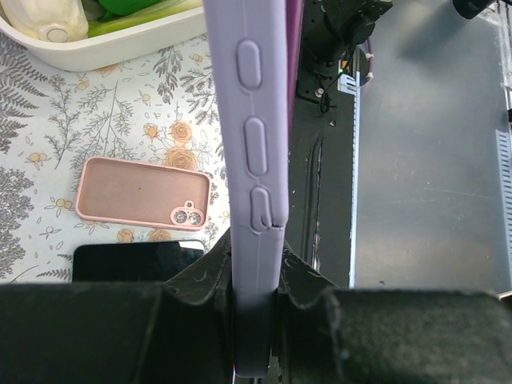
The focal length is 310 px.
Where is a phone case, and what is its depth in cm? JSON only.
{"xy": [120, 191], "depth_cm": 37.3}
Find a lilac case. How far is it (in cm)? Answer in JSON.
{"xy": [246, 28], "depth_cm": 4.8}
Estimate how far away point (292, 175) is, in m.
0.458
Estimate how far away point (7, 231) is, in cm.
33.0
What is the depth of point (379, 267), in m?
0.471
